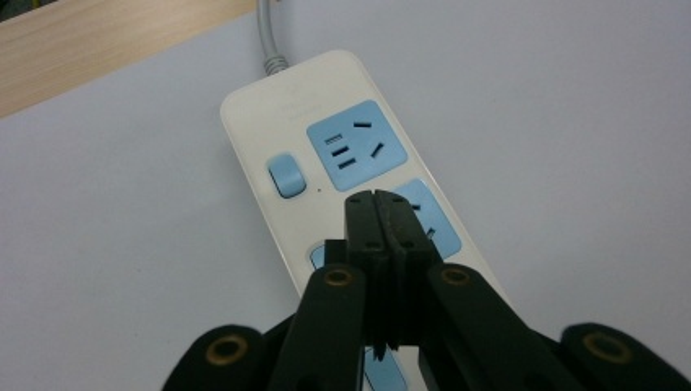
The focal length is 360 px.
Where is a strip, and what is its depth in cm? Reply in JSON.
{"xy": [313, 98], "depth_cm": 16.0}
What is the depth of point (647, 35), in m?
0.214
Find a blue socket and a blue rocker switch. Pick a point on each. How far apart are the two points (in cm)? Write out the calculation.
Blue socket: pixel (357, 147), depth ~ 15.1 cm
Blue rocker switch: pixel (286, 175), depth ~ 14.6 cm
Gap in the image plane ~ 3.2 cm
Depth gap = 15.1 - 14.6 = 0.5 cm
Straight-line distance = sqrt(gap in the image plane**2 + depth gap**2) = sqrt(3.2**2 + 0.5**2) = 3.2 cm
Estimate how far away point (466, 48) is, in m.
0.207
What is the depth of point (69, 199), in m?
0.176
